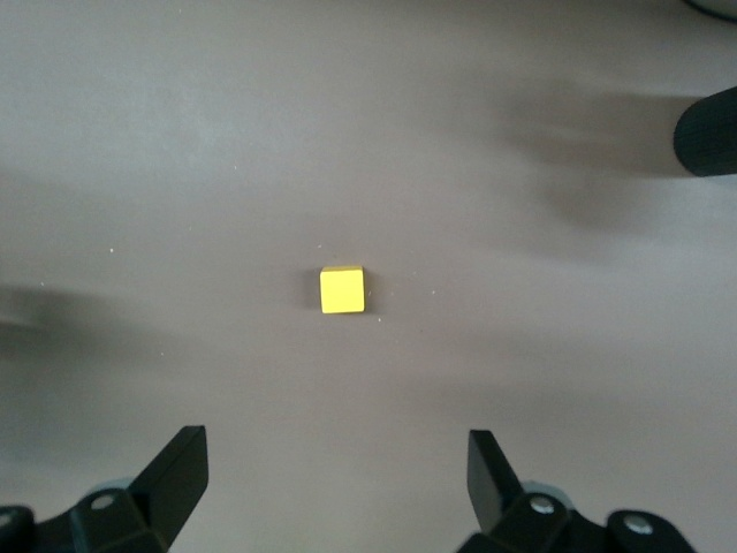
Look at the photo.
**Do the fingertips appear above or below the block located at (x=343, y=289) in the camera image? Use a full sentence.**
The fingertips appear below the block located at (x=343, y=289) in the camera image.

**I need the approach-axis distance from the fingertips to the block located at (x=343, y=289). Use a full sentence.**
Only counting the approach direction, the block located at (x=343, y=289) is forward of the fingertip plane by 36.0 cm.

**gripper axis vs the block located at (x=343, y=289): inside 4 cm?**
Yes

